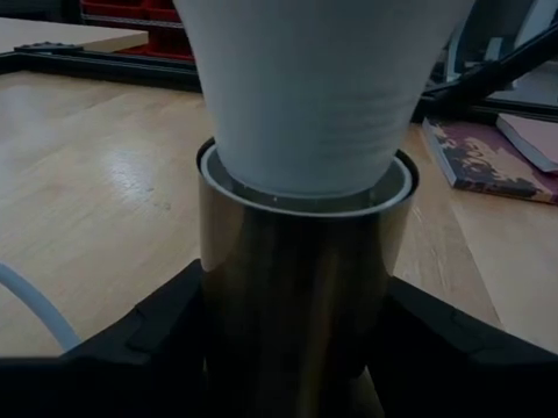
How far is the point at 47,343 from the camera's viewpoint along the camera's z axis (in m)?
0.122

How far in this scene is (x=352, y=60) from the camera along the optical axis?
0.050 metres

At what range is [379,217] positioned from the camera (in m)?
0.063

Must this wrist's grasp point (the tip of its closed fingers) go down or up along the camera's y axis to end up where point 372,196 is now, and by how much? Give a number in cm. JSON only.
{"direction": "up", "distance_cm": 2.2}

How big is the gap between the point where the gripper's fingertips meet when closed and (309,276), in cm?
4.6

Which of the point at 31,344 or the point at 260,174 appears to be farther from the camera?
the point at 31,344

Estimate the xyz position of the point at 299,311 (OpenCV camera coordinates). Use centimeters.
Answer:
(0.4, 1.9, 6.9)

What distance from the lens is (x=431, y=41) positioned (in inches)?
2.07

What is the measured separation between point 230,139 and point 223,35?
0.017 m

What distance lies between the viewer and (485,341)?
0.065 m

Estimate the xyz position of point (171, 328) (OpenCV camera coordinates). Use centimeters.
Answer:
(-1.9, 2.1, 6.6)

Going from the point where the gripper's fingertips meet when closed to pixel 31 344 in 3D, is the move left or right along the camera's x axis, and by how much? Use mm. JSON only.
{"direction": "left", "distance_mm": 85}

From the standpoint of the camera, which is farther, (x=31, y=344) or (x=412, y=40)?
(x=31, y=344)

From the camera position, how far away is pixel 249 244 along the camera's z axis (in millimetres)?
64

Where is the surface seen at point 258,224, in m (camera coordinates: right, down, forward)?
(-0.003, 0.003, 0.062)

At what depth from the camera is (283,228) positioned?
0.061m

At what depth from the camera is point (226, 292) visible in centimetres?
7.2

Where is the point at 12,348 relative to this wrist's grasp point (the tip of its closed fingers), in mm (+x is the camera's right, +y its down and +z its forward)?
(-91, 27, 9)

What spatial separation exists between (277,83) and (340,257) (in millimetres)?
30

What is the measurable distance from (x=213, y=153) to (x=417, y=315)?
5.0 centimetres

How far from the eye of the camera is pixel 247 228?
63 mm

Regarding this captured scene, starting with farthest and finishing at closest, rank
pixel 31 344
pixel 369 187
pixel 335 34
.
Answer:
pixel 31 344, pixel 369 187, pixel 335 34

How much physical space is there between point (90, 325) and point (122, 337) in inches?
3.13

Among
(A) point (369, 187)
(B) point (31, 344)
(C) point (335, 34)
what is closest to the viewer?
(C) point (335, 34)

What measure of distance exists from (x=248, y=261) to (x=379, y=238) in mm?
23
